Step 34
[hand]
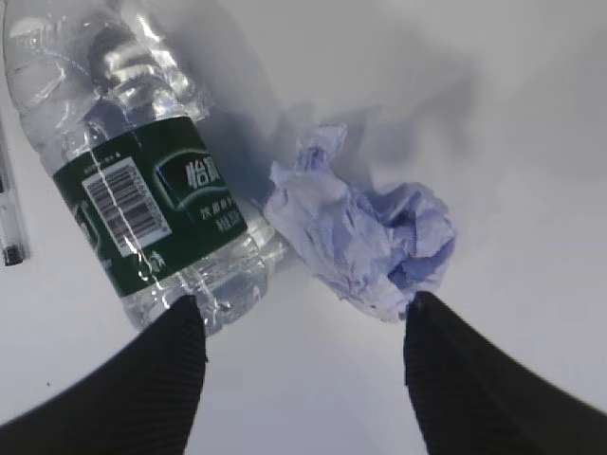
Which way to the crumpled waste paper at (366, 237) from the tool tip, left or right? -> right
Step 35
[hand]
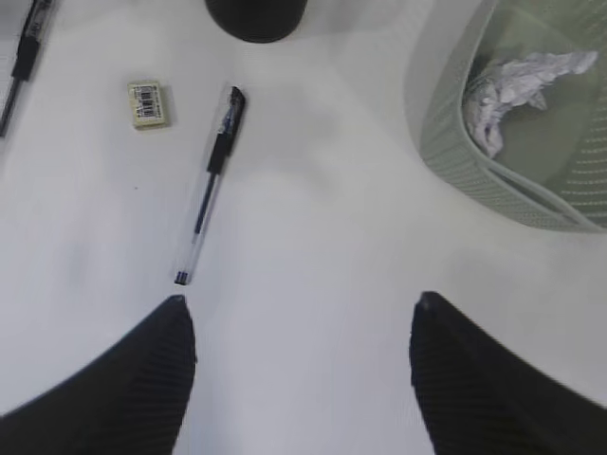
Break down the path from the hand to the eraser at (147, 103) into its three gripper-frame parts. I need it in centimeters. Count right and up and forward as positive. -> -10.5, 0.4, 23.8
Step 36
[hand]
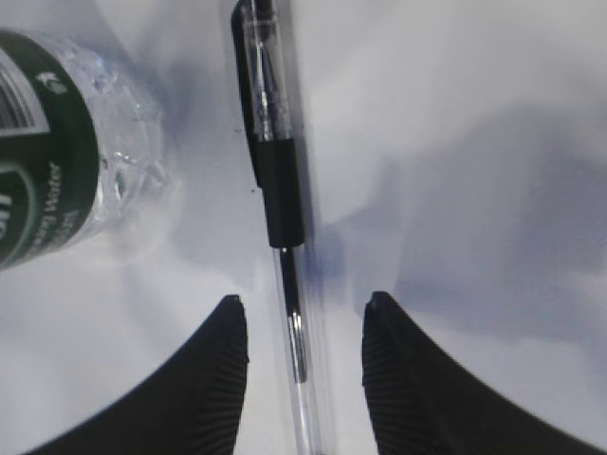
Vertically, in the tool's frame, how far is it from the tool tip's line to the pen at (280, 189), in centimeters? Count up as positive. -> 2.6
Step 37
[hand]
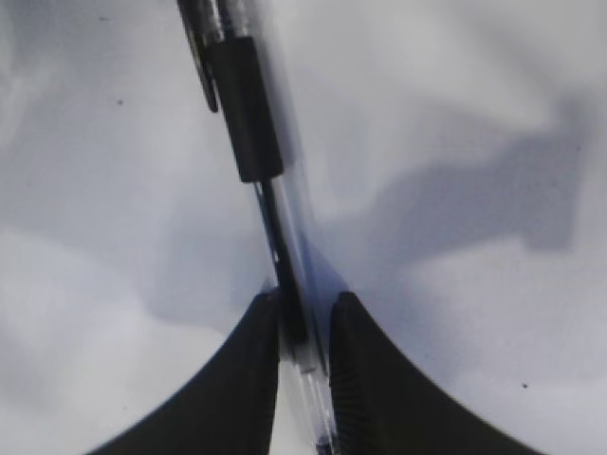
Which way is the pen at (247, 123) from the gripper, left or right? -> left
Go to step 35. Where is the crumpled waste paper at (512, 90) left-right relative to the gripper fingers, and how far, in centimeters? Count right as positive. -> 14.9
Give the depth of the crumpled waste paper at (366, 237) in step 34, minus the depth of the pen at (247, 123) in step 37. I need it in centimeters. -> 6.0
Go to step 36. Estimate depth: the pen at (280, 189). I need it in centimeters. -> 12.6
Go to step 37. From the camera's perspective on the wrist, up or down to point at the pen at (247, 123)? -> up
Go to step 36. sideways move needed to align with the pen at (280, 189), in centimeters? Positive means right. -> -0.5
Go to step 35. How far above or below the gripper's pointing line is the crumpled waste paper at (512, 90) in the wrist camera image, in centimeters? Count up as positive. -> 1.5
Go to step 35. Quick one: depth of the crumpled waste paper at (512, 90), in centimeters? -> 32.1
